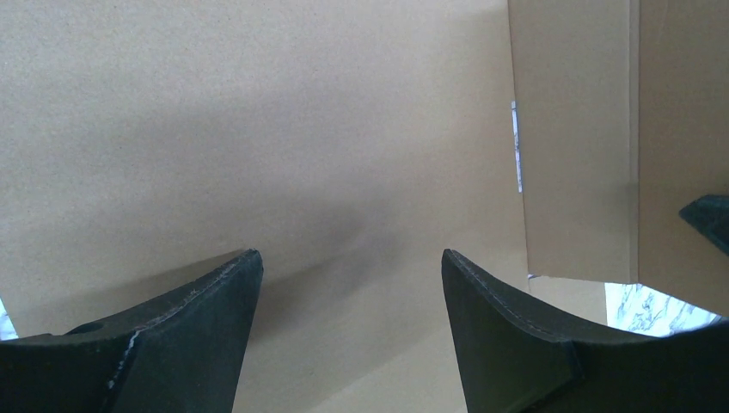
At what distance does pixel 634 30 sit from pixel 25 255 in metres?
0.271

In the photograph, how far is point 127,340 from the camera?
0.215 feet

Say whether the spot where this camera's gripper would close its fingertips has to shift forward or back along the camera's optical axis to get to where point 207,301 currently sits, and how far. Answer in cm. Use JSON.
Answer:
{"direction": "back", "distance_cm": 5.1}

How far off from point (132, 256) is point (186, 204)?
0.025 m

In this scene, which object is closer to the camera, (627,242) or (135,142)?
(135,142)

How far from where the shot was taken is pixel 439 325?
21.7 centimetres

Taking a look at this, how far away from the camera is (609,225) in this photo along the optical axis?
21.6 cm

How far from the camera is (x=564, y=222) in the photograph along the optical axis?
9.27 inches

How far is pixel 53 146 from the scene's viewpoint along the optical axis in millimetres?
116

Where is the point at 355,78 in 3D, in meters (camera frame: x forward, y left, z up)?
(0.173, 0.006, 0.061)

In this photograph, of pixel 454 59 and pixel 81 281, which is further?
pixel 454 59

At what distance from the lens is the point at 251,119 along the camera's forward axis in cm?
14.9

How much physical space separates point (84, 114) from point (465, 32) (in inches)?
7.32

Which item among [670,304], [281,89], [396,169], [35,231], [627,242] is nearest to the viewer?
[35,231]

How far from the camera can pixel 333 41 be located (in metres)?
0.165

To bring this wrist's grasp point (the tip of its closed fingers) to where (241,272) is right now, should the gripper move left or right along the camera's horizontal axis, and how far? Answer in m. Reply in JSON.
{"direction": "left", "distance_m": 0.035}

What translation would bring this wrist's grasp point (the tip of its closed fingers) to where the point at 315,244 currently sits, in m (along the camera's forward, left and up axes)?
(0.020, 0.017, 0.003)

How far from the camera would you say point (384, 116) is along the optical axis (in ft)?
0.603

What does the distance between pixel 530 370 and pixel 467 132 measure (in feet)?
0.547

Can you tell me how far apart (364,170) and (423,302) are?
83mm

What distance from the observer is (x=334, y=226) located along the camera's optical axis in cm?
17.4

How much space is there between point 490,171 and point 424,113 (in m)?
0.063

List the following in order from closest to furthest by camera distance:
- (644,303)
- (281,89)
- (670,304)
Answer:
(281,89), (644,303), (670,304)

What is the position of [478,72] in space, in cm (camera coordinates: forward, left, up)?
(21.8, -6.5, 8.1)

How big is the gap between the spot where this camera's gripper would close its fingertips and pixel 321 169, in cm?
4.4

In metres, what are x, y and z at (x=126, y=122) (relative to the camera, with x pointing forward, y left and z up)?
(0.126, 0.082, 0.030)

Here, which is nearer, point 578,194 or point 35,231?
point 35,231
